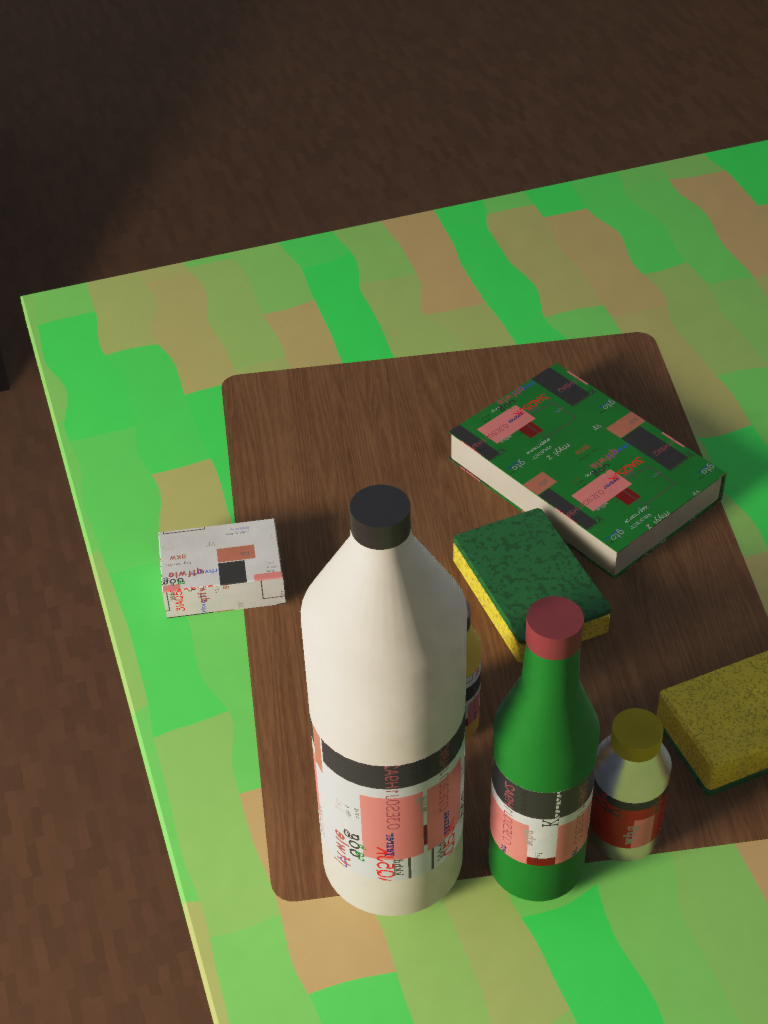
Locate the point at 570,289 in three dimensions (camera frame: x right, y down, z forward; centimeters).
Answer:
(16.5, -19.6, 141.5)

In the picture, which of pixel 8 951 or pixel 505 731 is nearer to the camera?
pixel 505 731

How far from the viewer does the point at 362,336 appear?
4.514ft

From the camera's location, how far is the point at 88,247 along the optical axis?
9.996ft

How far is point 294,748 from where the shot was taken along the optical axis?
1071 mm

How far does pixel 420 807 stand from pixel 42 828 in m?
1.337

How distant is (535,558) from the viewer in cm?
115.1

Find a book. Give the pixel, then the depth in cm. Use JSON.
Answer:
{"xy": [587, 468], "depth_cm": 121.2}

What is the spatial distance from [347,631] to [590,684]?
1.104 ft

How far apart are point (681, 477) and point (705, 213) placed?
390mm

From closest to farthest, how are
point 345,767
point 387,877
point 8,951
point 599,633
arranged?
point 345,767 < point 387,877 < point 599,633 < point 8,951

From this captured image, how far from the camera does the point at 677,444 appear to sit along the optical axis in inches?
48.37

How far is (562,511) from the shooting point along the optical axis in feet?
3.874

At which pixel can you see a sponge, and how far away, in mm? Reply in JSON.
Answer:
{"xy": [526, 574], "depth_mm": 1141}

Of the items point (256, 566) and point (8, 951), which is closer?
point (256, 566)

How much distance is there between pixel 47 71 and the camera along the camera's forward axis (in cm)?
351.0

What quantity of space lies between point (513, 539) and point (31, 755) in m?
1.239

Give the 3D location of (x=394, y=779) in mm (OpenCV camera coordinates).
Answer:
(6, 147, 880)

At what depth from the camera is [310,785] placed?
3.445ft
